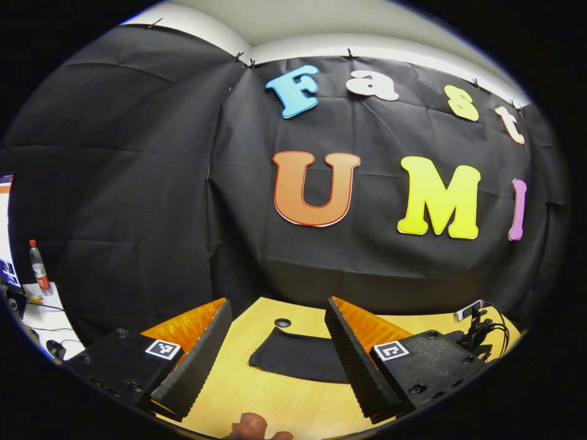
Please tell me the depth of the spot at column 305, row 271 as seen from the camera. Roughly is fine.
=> 25 in
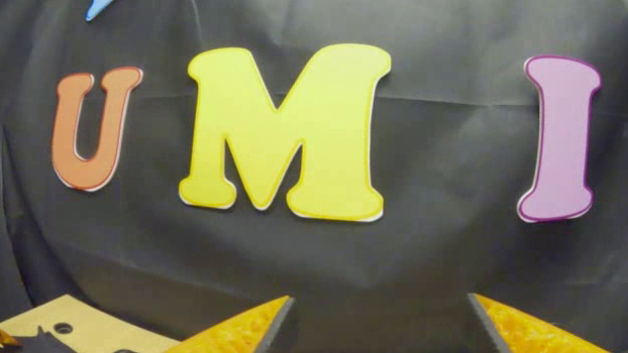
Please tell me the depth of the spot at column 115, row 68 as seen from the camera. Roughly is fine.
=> 25 in
